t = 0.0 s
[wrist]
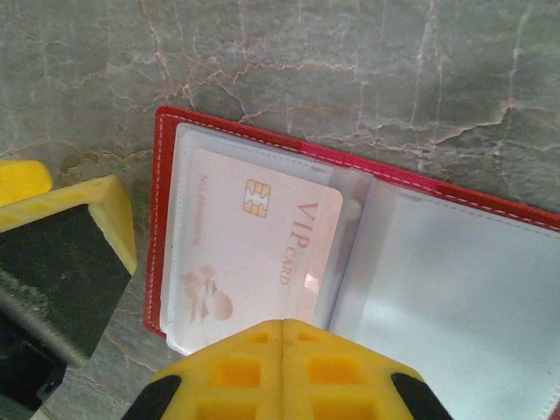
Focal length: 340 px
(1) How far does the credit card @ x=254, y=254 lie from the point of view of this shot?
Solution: It's roughly 123 millimetres from the lens.
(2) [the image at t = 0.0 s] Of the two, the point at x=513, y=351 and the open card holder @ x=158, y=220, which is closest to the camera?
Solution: The point at x=513, y=351 sits closer.
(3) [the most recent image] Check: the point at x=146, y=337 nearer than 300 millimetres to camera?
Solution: yes
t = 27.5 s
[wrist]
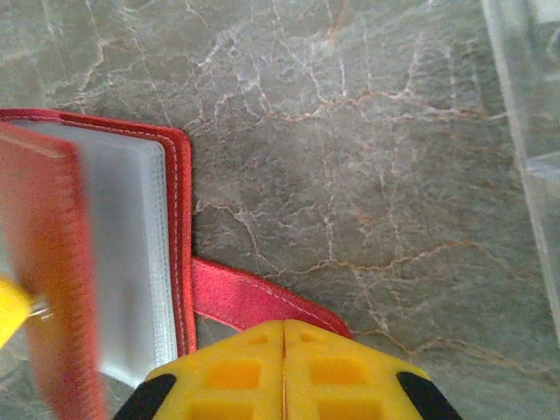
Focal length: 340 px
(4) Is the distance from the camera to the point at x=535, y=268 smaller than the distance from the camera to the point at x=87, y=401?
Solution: yes
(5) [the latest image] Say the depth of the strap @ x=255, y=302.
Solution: Around 101 millimetres.
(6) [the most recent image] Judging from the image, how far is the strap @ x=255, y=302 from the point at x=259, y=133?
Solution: Somewhere around 49 millimetres.
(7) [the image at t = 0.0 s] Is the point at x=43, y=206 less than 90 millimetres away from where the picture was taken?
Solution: no
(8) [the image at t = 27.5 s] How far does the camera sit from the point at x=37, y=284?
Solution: Somewhere near 97 millimetres.
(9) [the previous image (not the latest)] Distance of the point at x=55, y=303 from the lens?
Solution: 105 millimetres, roughly.
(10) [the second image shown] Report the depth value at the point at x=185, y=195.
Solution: Its depth is about 102 millimetres.
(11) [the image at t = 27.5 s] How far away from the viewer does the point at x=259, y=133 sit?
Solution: It's 91 millimetres away.
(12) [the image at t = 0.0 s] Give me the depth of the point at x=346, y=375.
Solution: Somewhere near 72 millimetres.
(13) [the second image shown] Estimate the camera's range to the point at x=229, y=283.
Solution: 104 millimetres or so.
